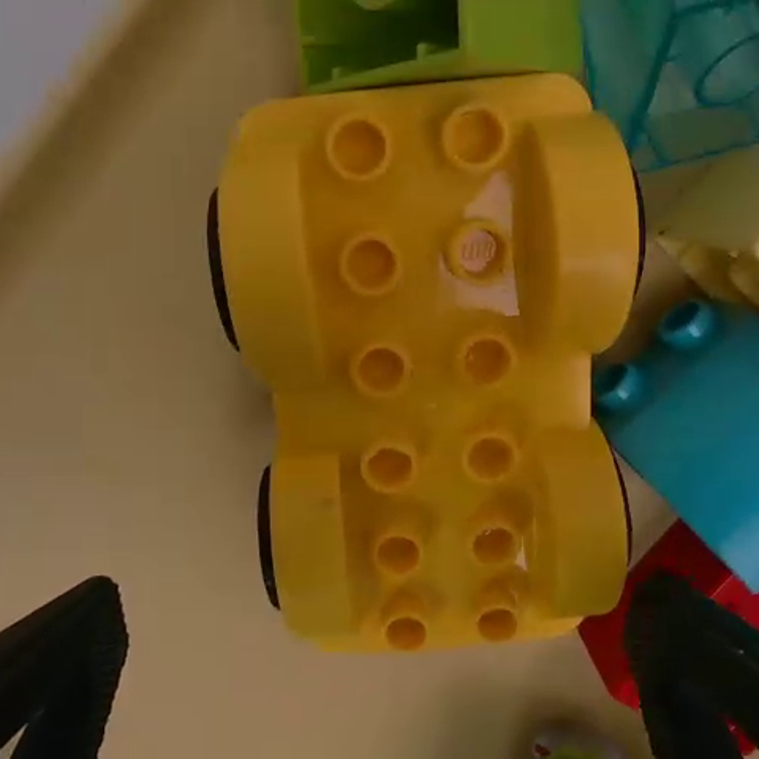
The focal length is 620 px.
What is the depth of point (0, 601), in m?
0.134
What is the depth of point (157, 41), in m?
0.102
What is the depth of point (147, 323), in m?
0.116
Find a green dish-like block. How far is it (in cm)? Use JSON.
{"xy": [358, 43], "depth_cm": 9.0}
